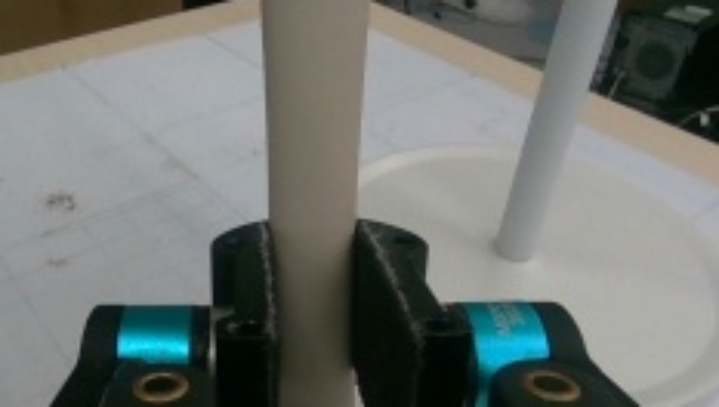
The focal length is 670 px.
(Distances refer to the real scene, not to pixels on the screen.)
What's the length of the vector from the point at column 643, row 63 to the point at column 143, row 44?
1.421 meters
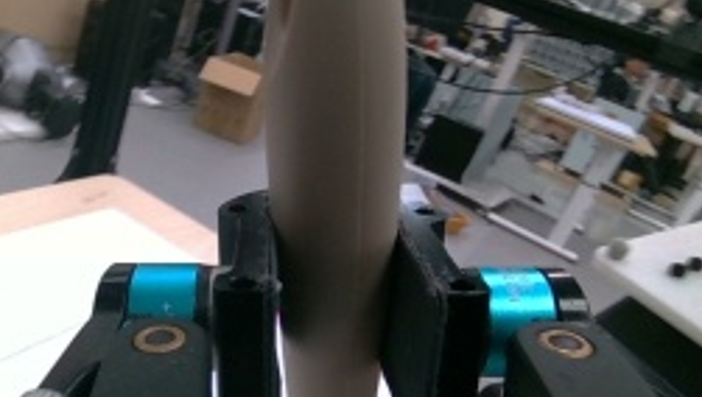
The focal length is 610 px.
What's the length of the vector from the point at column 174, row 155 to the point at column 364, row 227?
2.629 meters
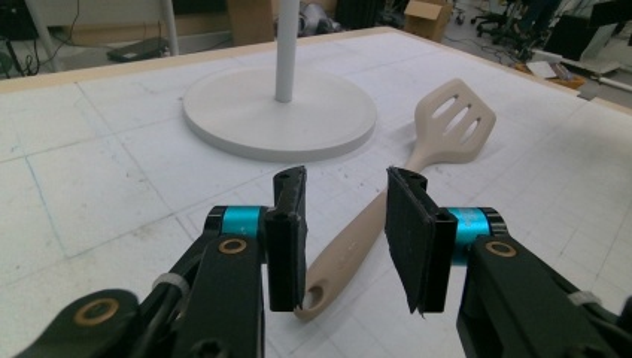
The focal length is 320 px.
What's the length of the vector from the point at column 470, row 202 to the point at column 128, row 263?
0.258 meters
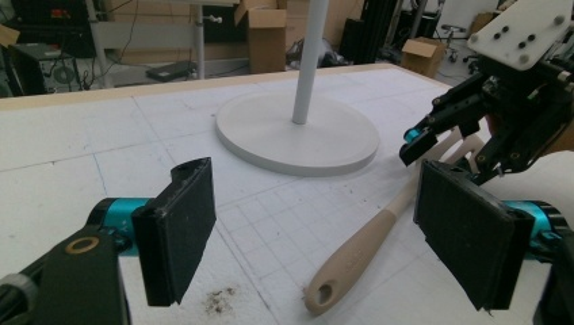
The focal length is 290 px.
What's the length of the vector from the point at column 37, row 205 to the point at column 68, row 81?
1.558 meters
